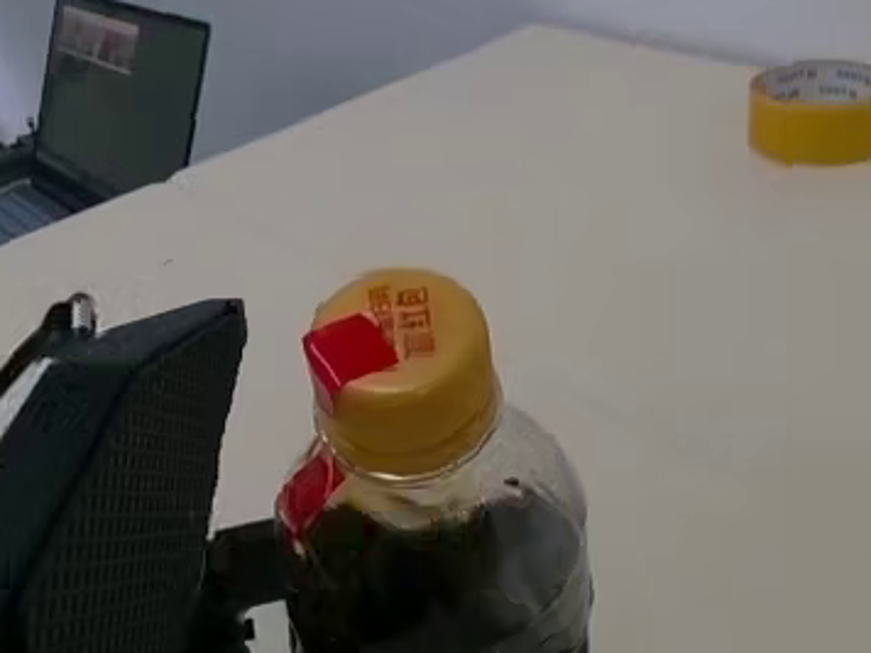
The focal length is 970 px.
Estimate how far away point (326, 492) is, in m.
0.17
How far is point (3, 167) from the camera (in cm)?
104.6
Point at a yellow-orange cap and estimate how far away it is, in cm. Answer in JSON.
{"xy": [402, 360], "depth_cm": 15.4}
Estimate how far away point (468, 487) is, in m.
0.17
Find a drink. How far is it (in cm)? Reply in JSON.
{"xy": [434, 590], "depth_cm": 17.5}
